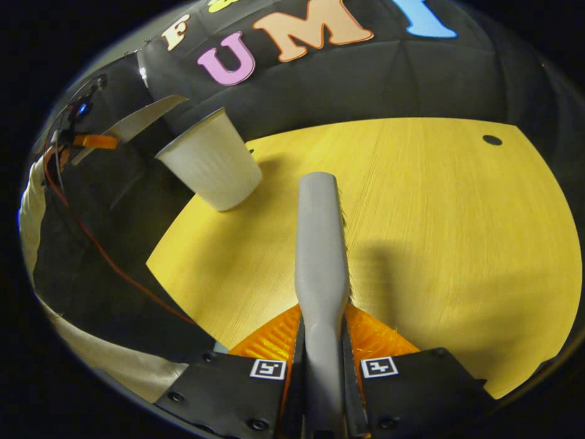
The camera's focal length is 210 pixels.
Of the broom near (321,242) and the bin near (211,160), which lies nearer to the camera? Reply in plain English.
The broom, by the look of it.
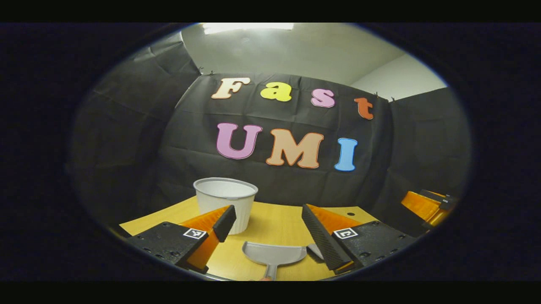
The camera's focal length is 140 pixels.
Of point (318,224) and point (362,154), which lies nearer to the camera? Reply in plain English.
Point (318,224), by the look of it.
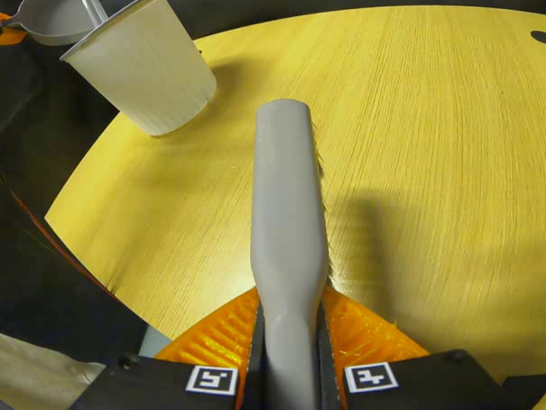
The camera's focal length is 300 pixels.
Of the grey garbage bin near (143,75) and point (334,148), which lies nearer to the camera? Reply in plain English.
Point (334,148), by the look of it.
